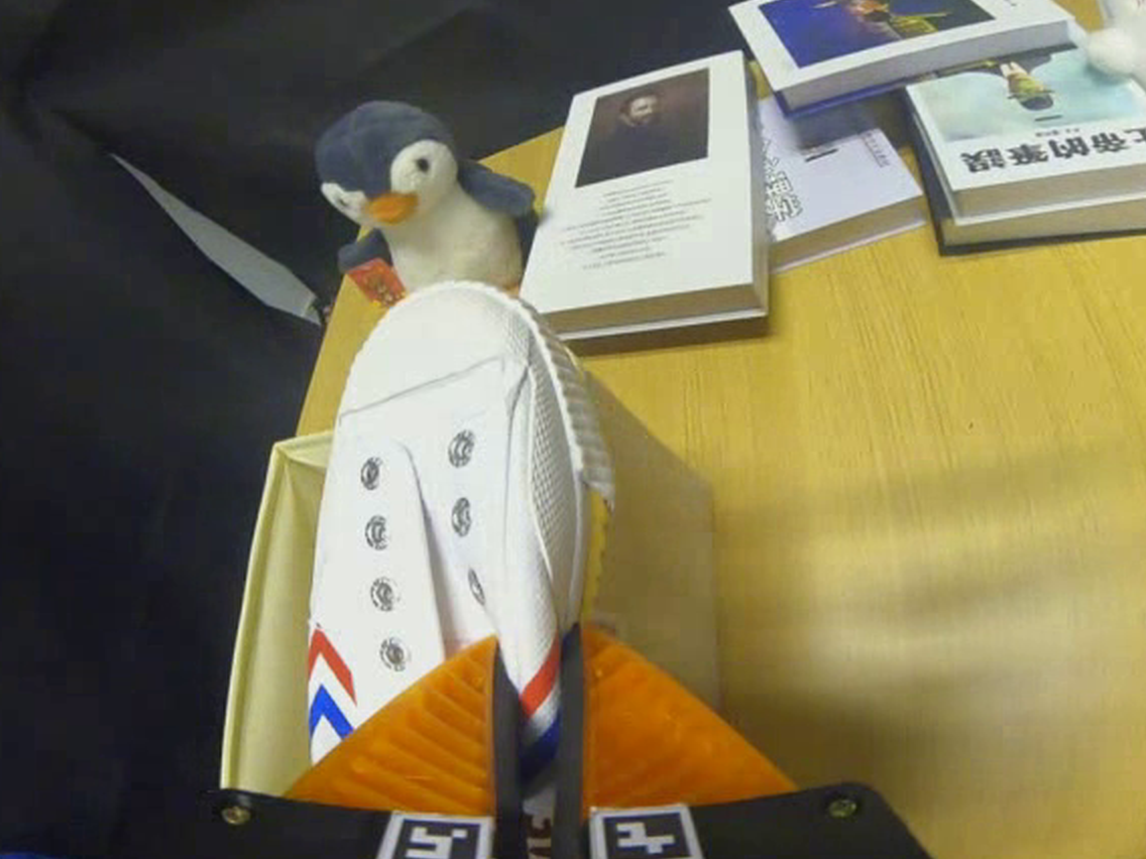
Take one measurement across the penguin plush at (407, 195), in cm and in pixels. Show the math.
Real size ≈ 15.5 cm
Edges: (323, 195), (533, 195)
Size in pixels = 533 − 323 = 210 px
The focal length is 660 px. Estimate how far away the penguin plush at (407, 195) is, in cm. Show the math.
Distance = focal length × real size / size in pixels = 660 × 15.5 / 210 = 48.7 cm
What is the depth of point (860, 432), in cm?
34.3
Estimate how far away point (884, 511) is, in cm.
31.4
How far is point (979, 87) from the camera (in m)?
0.319
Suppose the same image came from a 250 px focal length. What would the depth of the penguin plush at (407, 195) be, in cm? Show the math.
Distance = focal length × real size / size in pixels = 250 × 15.5 / 210 = 18.5 cm
